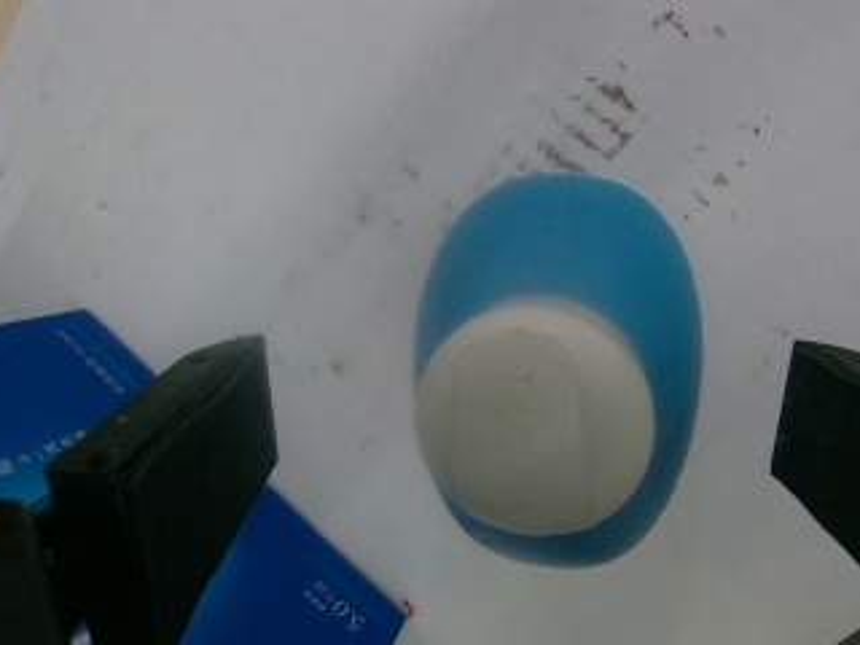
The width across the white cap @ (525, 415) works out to 0.031 m.
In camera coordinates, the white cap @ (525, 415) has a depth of 0.069 m.
